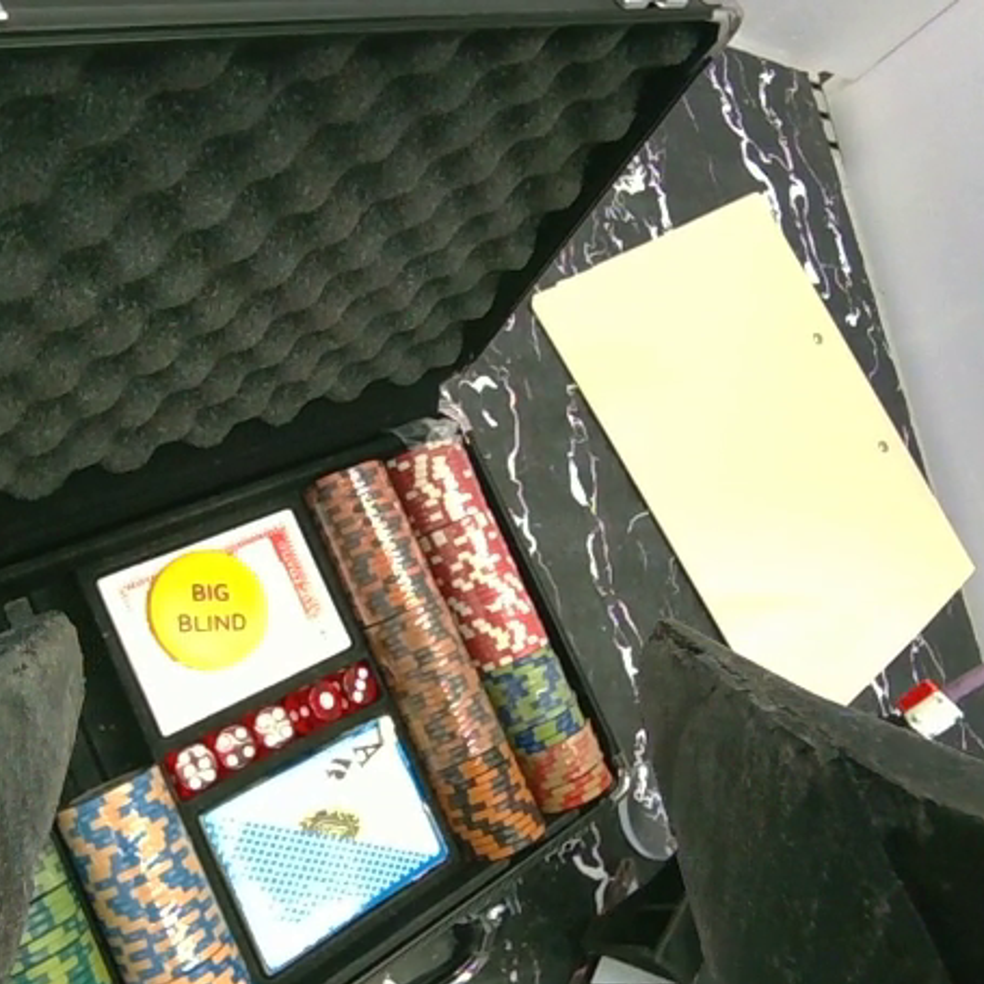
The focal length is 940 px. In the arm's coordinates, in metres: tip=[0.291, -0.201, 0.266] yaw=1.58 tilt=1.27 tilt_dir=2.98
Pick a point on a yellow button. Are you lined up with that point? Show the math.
Yellow button: pixel (208, 610)
Going straight down, the gripper lands at: (52, 767)
Gap right in the image ≈ 0.049 m
Gap up in the image ≈ 0.062 m
Image right, in the arm's axes = (cos(yaw), sin(yaw)) = (cos(1.58), sin(1.58)) = (-0.009, 1.000)
Image up, in the arm's axes = (-sin(yaw), cos(yaw)) = (-1.000, -0.009)
Move = gap right × image right + gap up × image up = 0.049 × (-0.009, 1.000) + 0.062 × (-1.000, -0.009) = (-0.062, 0.048) m
Goal = tip + move = (0.291, -0.201) + (-0.062, 0.048) = (0.229, -0.153) m
Distance to move = √((-0.062)² + 0.048²) = 0.078 m
Lined up (within 0.02 m)? 0.078 ≥ 0.02, so no
